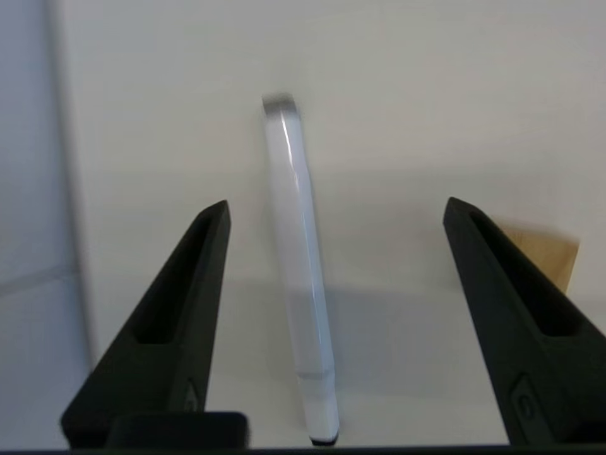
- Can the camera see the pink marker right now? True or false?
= false
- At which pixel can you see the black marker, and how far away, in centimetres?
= column 299, row 265, 18 cm
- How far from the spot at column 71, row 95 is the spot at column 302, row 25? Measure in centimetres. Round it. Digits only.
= 12
